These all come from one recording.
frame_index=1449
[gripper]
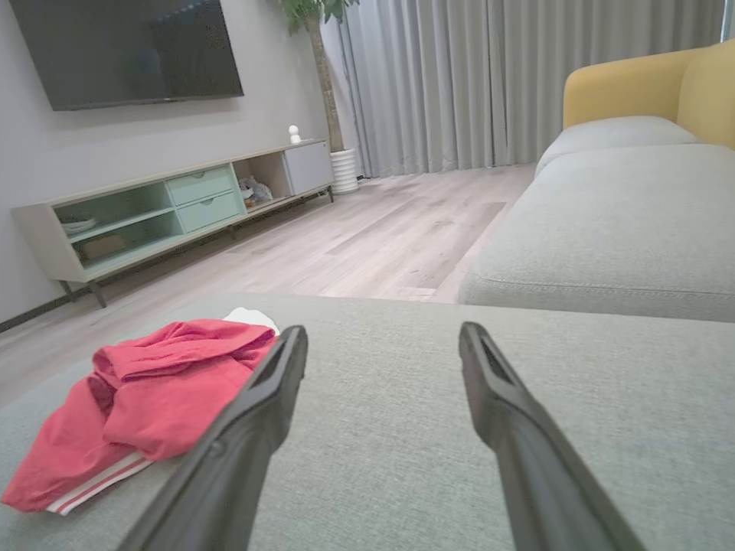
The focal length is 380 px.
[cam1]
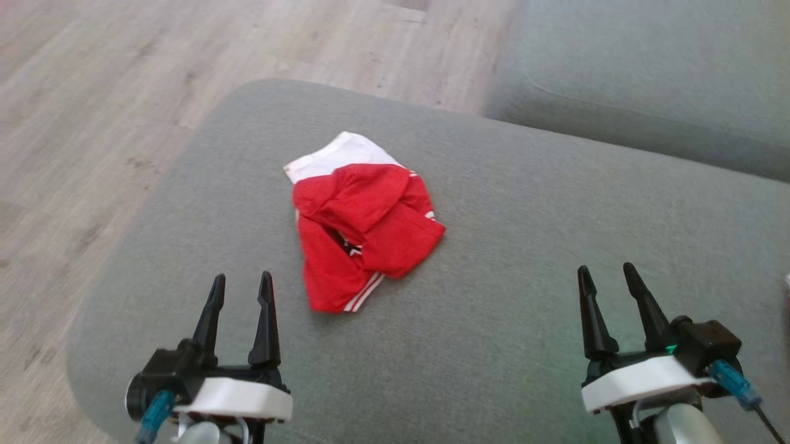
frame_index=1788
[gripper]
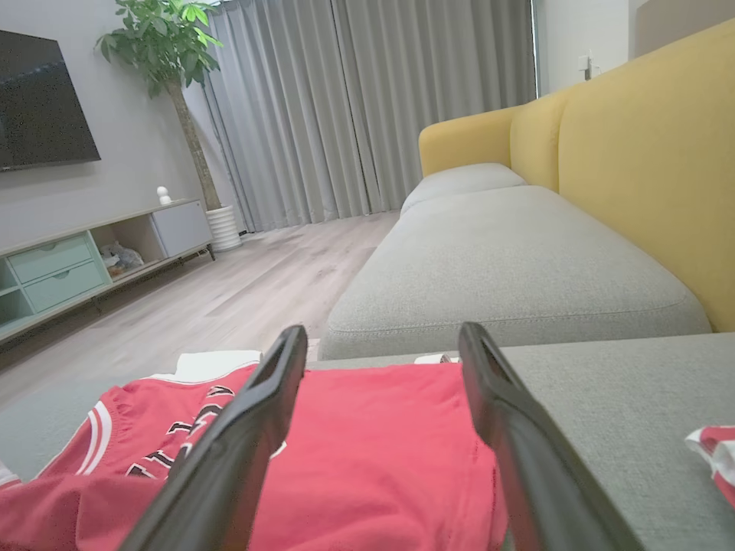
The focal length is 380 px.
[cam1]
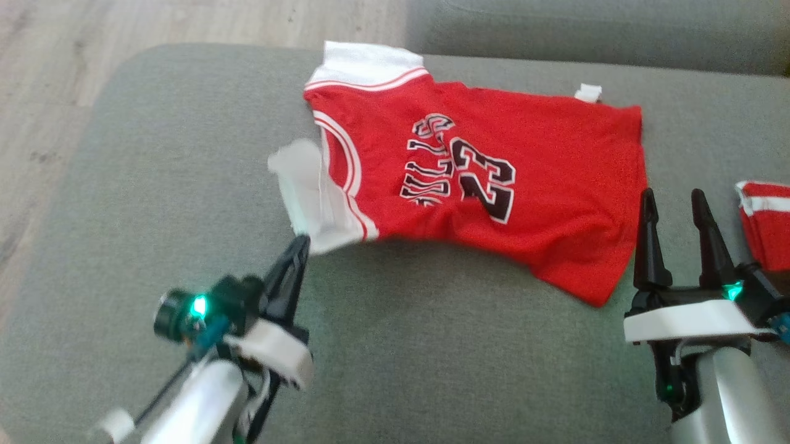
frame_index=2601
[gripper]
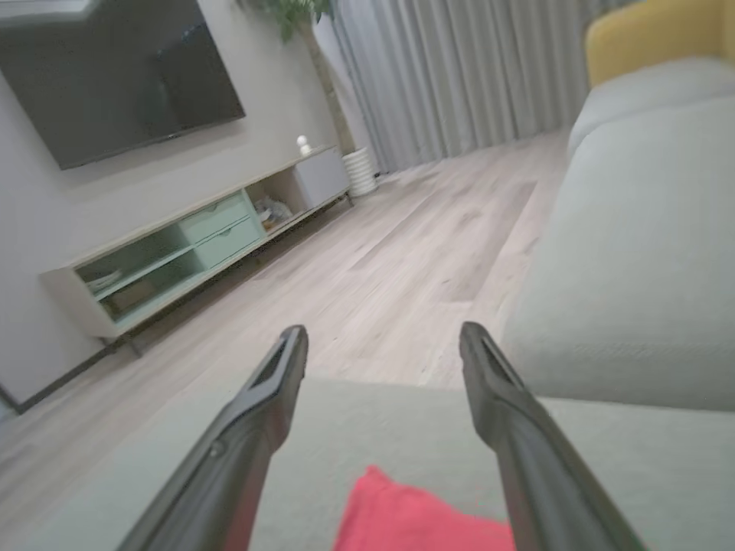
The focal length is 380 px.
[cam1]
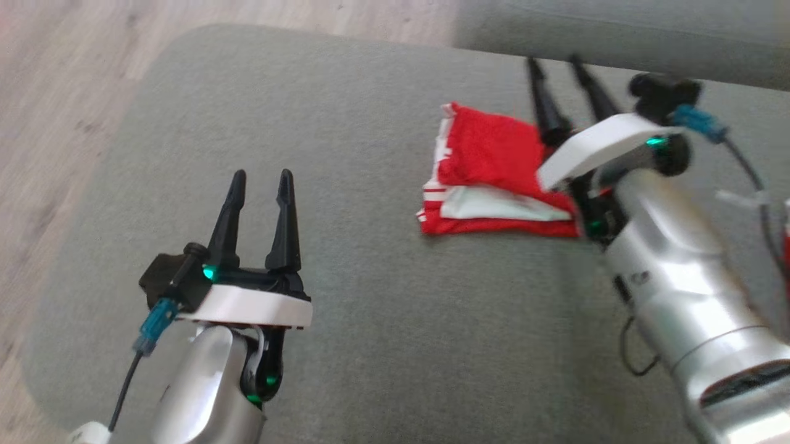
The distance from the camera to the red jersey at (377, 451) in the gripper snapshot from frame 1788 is 0.8 feet.
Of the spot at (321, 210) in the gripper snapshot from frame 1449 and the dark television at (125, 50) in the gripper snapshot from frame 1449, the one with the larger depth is the spot at (321, 210) in the gripper snapshot from frame 1449.
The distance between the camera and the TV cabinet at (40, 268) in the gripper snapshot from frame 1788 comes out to 6.0 feet.
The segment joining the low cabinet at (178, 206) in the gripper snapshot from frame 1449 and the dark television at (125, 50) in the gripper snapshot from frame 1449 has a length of 2.8 feet.
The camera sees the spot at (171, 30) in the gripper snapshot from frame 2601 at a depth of 7.4 feet.
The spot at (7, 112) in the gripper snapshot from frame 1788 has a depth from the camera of 6.6 feet.
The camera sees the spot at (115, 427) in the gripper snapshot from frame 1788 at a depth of 1.1 feet.
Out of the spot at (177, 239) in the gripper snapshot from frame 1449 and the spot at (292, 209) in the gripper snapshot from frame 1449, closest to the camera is the spot at (177, 239) in the gripper snapshot from frame 1449.
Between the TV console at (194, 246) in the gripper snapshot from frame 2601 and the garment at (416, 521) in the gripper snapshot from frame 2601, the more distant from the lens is the TV console.
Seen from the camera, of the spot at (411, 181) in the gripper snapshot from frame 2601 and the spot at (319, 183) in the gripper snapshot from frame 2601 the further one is the spot at (411, 181) in the gripper snapshot from frame 2601.
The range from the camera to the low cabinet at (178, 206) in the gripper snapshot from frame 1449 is 6.8 feet.
